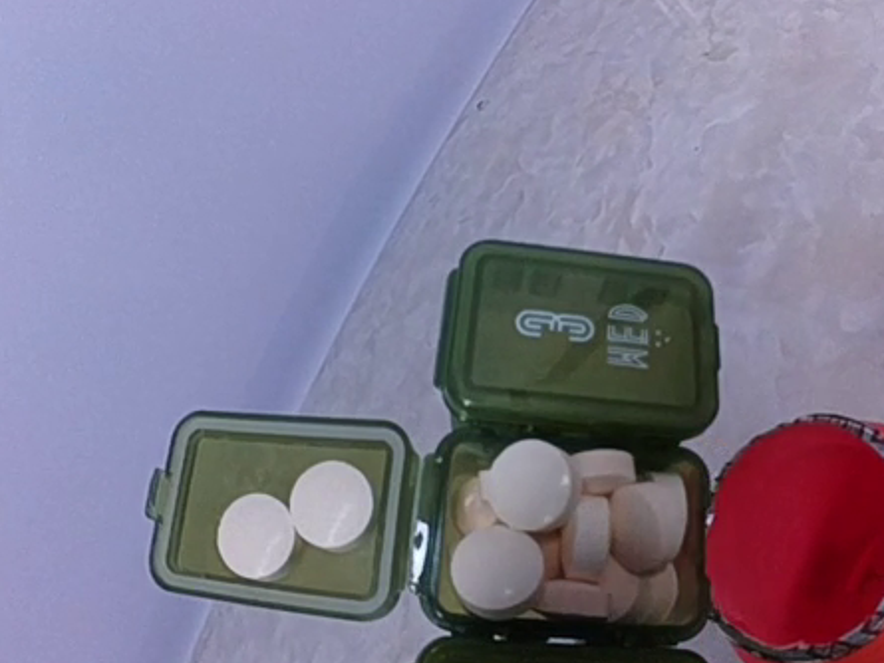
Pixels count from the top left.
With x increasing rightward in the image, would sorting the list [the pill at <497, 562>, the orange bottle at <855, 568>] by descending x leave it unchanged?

no

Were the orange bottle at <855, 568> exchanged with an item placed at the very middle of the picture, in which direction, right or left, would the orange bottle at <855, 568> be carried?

left

